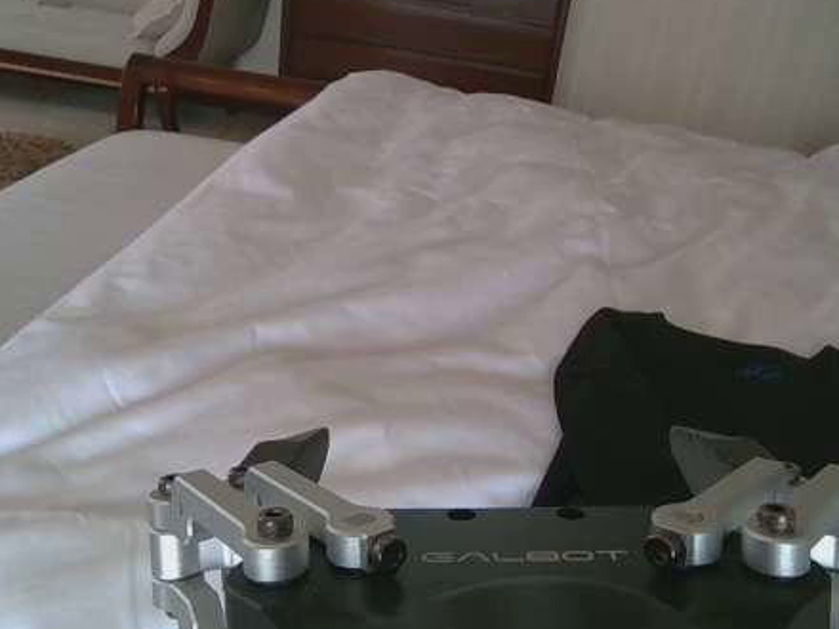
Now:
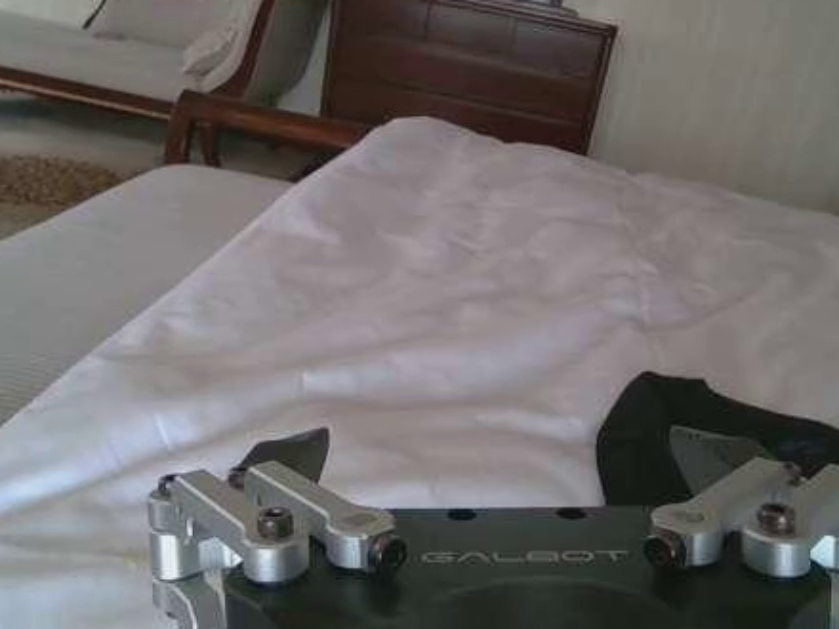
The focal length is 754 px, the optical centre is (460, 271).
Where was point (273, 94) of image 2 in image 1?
[230, 55]
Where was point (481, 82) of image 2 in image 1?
[441, 35]
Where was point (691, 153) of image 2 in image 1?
[655, 99]
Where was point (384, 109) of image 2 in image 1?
[341, 65]
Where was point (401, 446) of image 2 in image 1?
[357, 391]
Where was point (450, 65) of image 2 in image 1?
[409, 19]
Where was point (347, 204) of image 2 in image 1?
[302, 159]
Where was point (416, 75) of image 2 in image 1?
[375, 30]
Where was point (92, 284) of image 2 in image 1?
[46, 255]
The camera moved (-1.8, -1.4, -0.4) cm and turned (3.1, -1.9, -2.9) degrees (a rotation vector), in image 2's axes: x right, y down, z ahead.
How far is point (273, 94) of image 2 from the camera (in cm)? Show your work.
In image 1: (230, 55)
Lens distortion: small
Corrected for the turn = (230, 55) rotated by (-3.1, 1.9, 2.9) degrees = (270, 90)
Disparity in y = 90 - 94 = -4 px, too small to triangulate
Depth ≈ 321.0 cm
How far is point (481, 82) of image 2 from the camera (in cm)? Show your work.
In image 1: (441, 35)
Lens distortion: small
Corrected for the turn = (441, 35) rotated by (-3.1, 1.9, 2.9) degrees = (477, 79)
Disparity in x = 477 - 481 = -4 px, too small to triangulate
Depth ≈ 308.2 cm
